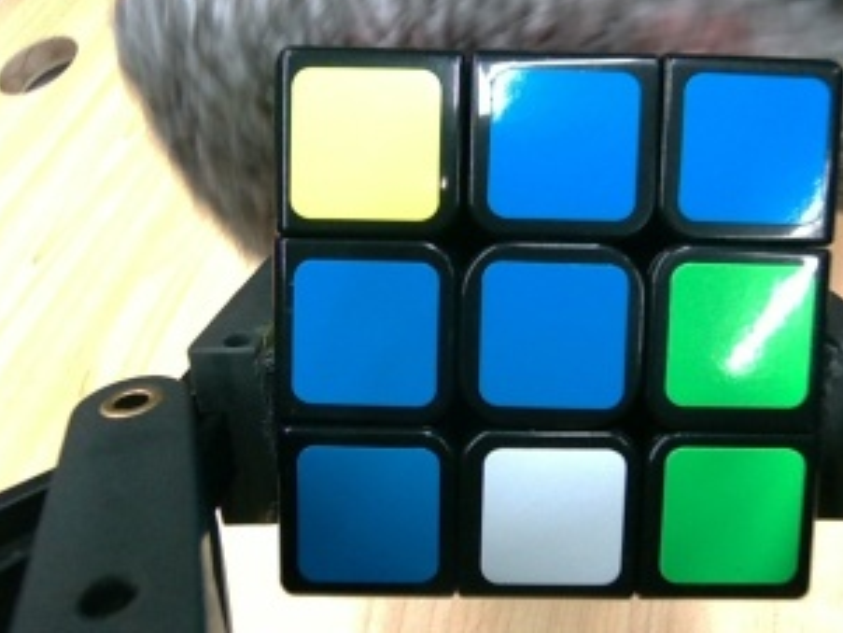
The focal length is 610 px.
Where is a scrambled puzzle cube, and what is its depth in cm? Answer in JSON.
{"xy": [555, 214], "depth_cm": 6.9}
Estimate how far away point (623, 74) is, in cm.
6.6
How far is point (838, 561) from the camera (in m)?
0.158
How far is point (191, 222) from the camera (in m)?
0.265
